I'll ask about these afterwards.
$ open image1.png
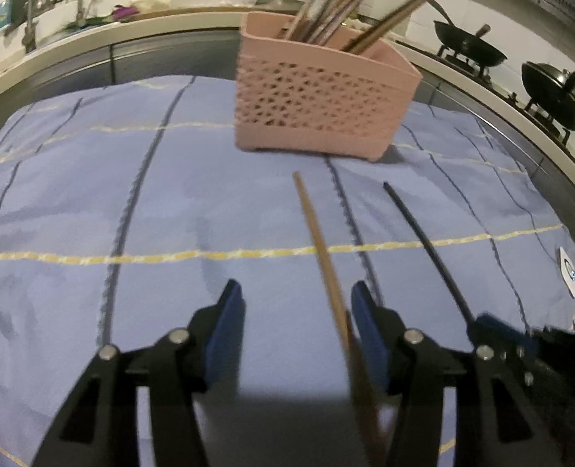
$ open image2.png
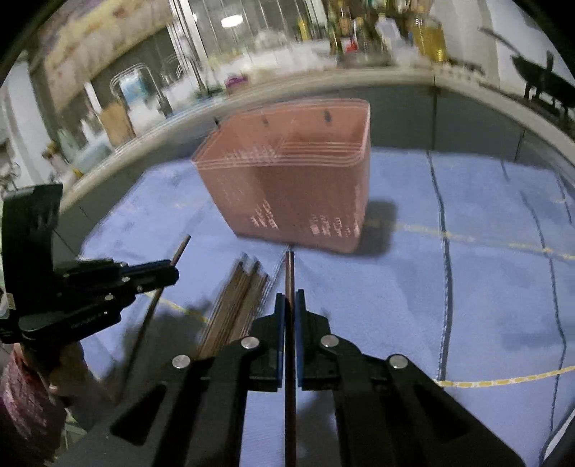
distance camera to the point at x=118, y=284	11.9 centimeters
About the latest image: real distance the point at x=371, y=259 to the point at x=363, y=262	0.8 centimeters
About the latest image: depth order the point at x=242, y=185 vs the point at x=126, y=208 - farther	the point at x=126, y=208
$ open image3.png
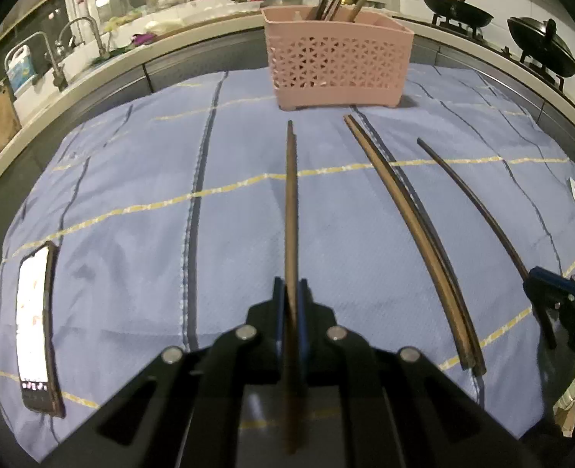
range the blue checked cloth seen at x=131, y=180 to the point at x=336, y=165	18.6 centimeters
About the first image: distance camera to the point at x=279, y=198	18.9 centimeters
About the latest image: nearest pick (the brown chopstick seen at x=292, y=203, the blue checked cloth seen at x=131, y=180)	the brown chopstick
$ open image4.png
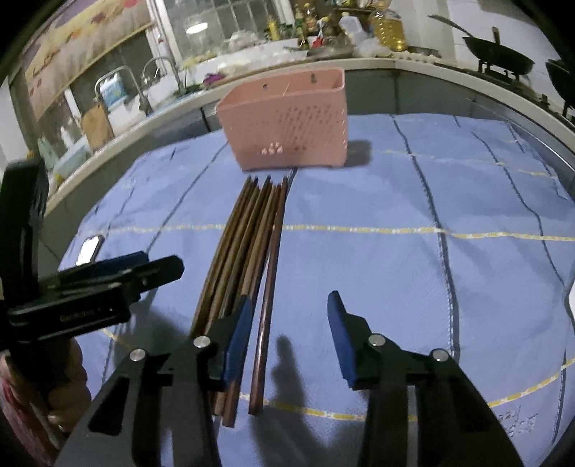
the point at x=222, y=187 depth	29.1 centimeters
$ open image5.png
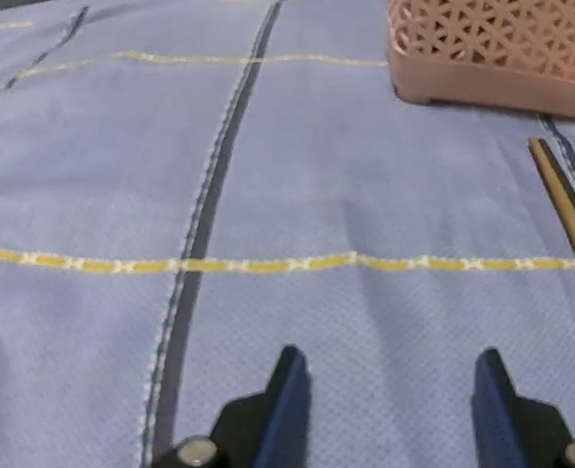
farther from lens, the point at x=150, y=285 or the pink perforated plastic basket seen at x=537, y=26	the pink perforated plastic basket seen at x=537, y=26
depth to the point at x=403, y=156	20.1 centimeters
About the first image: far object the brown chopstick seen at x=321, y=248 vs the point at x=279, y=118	the point at x=279, y=118
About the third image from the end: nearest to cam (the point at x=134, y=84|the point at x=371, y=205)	the point at x=371, y=205
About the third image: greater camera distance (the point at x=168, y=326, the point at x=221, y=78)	the point at x=221, y=78
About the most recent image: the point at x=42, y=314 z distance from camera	14.5 centimeters
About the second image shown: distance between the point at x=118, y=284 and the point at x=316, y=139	22.7 centimeters
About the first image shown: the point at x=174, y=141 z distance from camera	21.0 centimeters
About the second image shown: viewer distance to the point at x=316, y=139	21.6 centimeters
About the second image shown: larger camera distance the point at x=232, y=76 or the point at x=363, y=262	the point at x=232, y=76
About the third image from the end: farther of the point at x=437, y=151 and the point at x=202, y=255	the point at x=437, y=151
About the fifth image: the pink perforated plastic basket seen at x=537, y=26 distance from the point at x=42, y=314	24.2 centimeters
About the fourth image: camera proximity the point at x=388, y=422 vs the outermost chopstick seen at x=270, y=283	the point at x=388, y=422
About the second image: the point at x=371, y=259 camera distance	19.7 centimeters
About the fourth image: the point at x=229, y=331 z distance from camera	8.6 centimeters
